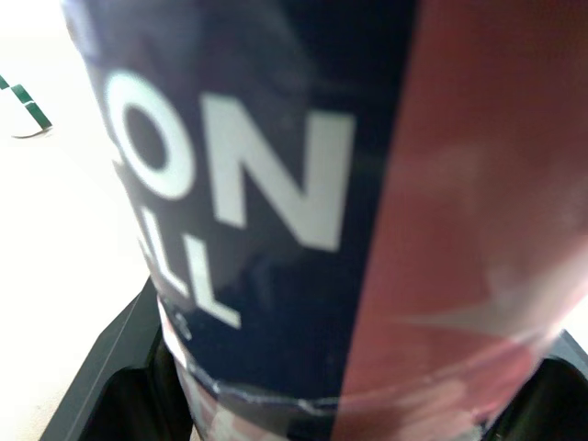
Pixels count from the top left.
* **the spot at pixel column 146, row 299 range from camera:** 72 millimeters
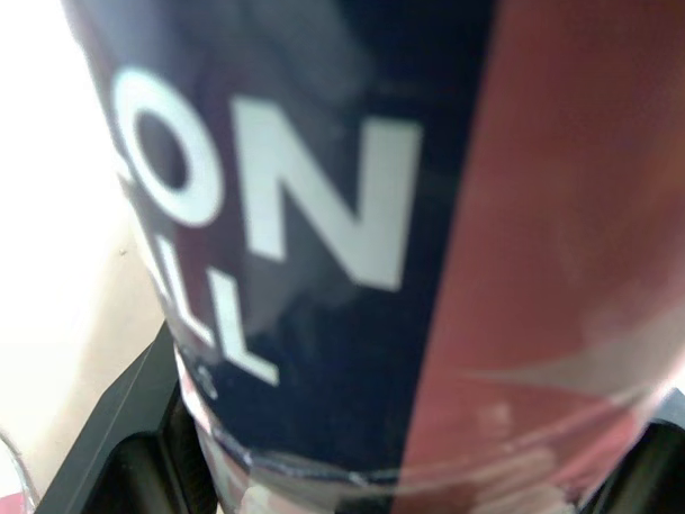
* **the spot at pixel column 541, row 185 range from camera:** 39 millimeters
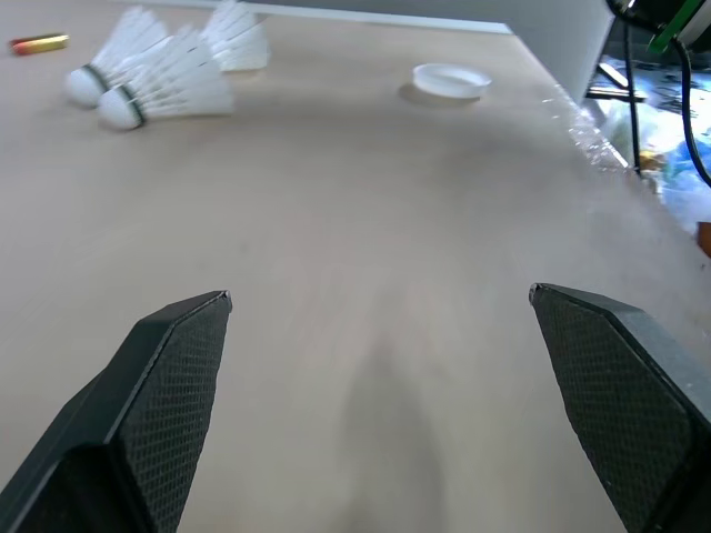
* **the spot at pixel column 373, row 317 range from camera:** 164 millimeters
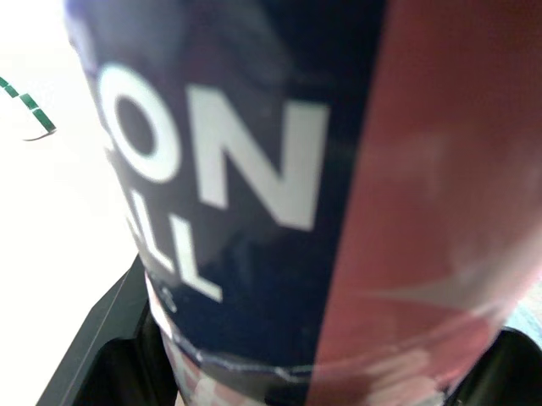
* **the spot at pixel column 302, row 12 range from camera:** 30 millimeters
